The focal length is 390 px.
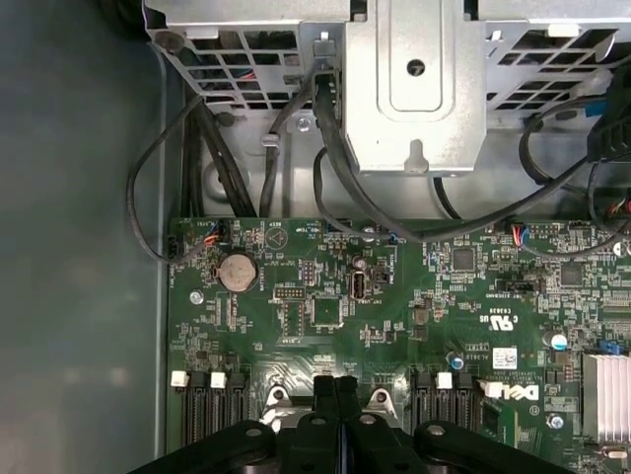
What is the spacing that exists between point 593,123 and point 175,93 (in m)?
0.239

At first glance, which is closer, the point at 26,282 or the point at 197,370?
the point at 26,282

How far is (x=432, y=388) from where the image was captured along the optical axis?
20.3cm

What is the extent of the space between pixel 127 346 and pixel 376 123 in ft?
0.480

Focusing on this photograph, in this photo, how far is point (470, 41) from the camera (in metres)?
0.134

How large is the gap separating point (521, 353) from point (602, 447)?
0.065 meters

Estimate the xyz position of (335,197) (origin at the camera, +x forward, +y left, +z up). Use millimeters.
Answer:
(228, -13, 25)

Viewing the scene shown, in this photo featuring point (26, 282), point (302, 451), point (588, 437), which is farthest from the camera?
point (588, 437)

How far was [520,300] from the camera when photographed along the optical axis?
0.210 m

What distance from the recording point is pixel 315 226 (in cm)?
21.6

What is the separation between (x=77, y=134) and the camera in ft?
0.460

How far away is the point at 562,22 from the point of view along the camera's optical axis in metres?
0.137

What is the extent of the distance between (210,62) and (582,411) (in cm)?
25.6

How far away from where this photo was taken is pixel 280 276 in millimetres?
216

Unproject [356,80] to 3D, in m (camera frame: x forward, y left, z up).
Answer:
(0.134, -0.015, 0.055)

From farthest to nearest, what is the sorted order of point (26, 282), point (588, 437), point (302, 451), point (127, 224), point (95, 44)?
point (588, 437)
point (127, 224)
point (95, 44)
point (26, 282)
point (302, 451)

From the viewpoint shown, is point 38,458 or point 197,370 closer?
point 38,458

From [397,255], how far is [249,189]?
3.73 inches

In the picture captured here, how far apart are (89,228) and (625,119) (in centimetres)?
21.0

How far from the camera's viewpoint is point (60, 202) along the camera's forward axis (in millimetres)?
131

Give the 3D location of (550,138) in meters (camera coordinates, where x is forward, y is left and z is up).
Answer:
(0.227, -0.139, 0.060)

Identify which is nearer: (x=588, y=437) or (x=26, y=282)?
(x=26, y=282)

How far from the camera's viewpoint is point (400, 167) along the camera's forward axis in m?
0.134
